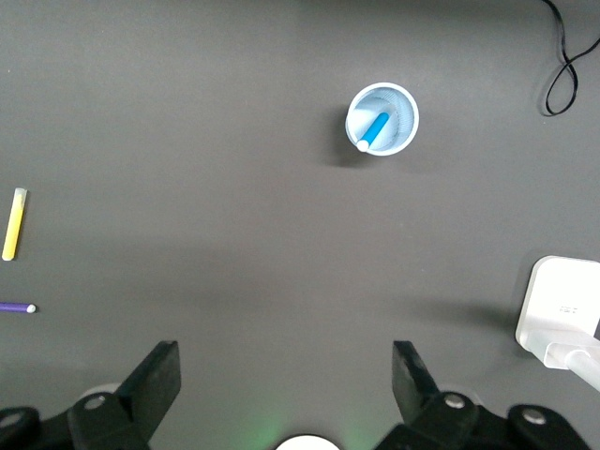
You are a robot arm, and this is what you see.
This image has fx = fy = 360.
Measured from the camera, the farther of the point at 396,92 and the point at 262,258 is the point at 262,258.
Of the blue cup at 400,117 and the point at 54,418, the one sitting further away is the blue cup at 400,117.
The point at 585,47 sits 51.8 centimeters from the camera.
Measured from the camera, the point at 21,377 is 69.2 centimeters away.
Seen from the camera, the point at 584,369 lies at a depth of 51.4 centimeters.
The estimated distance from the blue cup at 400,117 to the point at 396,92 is 5.6 centimeters.
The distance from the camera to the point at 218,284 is 62.9 centimeters.
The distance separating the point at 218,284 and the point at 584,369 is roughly 57.0 centimeters.
